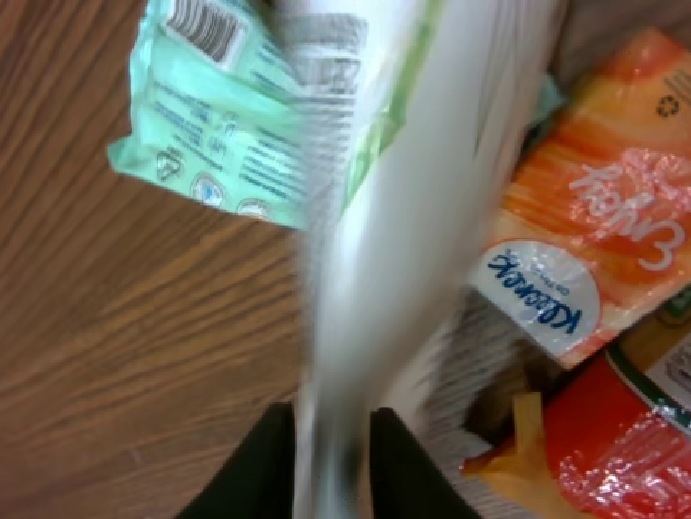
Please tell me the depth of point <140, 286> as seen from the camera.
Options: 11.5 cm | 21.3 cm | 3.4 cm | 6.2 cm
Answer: 21.3 cm
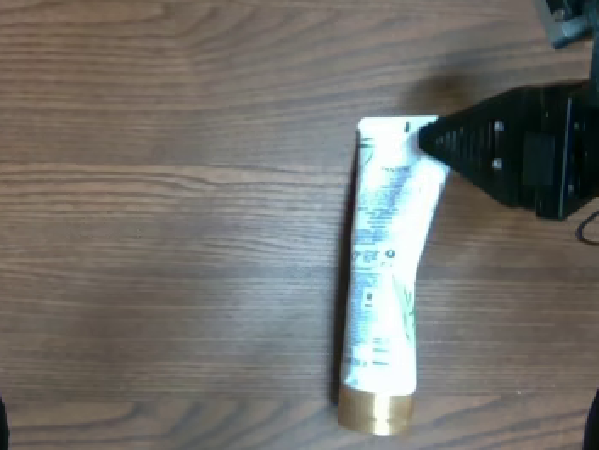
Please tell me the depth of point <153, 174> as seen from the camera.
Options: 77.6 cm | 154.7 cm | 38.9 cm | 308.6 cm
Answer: 38.9 cm
